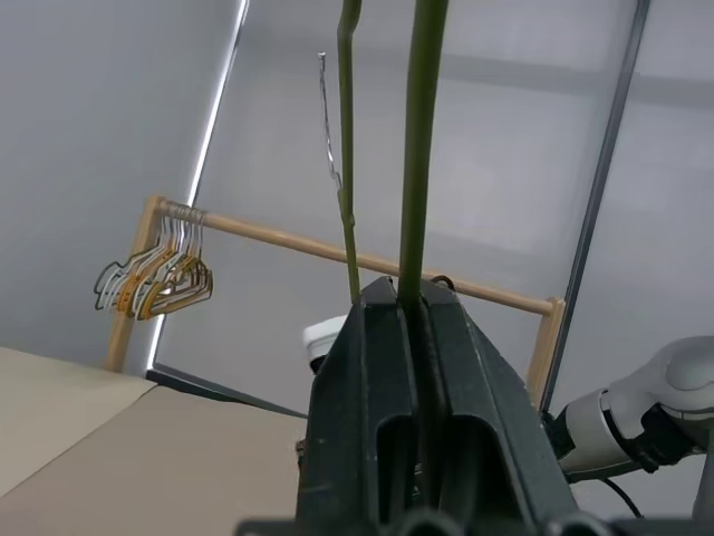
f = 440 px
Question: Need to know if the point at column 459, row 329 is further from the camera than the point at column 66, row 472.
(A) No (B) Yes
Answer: A

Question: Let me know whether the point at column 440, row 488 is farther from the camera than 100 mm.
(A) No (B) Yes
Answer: A

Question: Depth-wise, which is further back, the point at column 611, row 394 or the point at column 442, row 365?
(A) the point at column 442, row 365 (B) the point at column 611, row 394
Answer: B

